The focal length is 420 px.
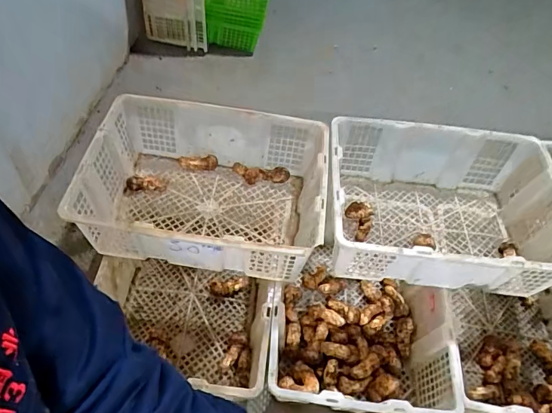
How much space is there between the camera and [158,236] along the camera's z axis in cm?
72.9

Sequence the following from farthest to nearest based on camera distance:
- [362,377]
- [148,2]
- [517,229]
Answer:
1. [148,2]
2. [517,229]
3. [362,377]

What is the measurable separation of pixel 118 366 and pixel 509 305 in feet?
3.397

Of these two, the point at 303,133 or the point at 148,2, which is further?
the point at 148,2

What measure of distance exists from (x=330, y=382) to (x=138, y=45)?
1.350 meters

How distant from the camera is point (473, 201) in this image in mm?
1037

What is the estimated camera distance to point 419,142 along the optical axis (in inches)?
39.04

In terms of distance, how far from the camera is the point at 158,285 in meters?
1.019

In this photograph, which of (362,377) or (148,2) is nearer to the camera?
(362,377)

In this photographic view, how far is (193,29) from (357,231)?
35.82 inches

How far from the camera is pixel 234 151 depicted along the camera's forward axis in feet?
3.300

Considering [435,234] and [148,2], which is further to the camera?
[148,2]

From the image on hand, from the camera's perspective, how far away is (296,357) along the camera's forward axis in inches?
36.73

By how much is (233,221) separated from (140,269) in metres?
0.289

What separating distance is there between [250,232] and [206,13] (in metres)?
0.859

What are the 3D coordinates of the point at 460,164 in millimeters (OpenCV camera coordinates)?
(436, -99, 1019)

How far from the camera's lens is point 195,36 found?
56.58 inches

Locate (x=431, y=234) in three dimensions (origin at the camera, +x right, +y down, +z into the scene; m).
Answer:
(0.352, 0.063, 0.974)

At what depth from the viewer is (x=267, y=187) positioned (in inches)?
39.89

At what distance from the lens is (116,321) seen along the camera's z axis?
35.2cm

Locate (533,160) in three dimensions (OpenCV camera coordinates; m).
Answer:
(0.565, -0.102, 0.952)

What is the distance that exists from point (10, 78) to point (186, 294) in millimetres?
726

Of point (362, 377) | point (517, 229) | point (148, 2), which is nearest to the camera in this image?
point (362, 377)
